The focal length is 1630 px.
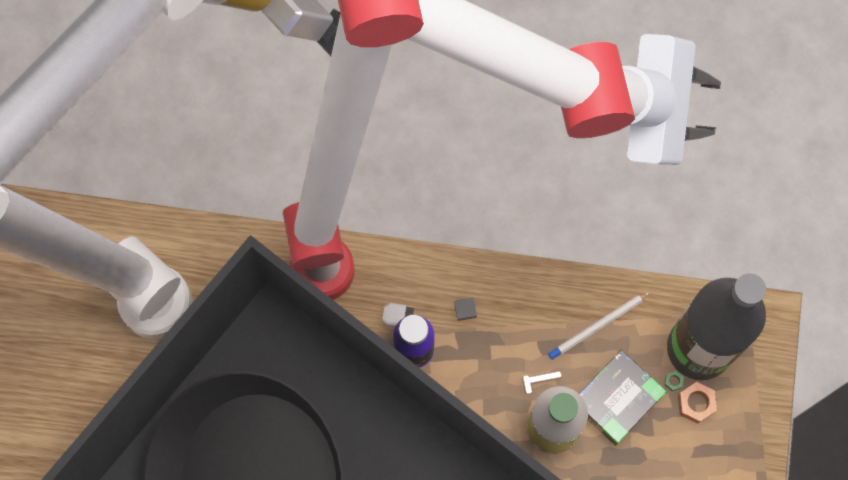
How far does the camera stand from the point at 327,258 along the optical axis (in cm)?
170.9

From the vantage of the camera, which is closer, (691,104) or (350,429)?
(350,429)

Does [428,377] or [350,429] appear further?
[350,429]

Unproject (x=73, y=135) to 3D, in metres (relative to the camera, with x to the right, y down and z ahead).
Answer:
(-0.615, -0.183, 2.862)

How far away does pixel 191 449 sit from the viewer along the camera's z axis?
5.933 ft

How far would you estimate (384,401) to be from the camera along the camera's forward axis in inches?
72.48

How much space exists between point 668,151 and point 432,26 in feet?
1.147

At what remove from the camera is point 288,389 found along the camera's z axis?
173.2 cm

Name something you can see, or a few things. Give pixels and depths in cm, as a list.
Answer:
- nut [705, 394]: 182.9 cm
- bottle [718, 326]: 164.6 cm

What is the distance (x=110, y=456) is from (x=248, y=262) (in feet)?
0.880

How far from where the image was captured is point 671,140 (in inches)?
56.39

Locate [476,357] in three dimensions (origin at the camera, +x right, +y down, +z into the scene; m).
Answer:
(0.060, 0.134, 1.856)

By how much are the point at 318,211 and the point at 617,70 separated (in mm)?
400

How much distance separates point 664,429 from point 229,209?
1194 mm

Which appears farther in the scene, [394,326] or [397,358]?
[394,326]

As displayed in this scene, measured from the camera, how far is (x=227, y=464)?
5.879 ft

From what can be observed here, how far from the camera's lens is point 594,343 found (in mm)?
1860

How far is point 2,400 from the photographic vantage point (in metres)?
1.846
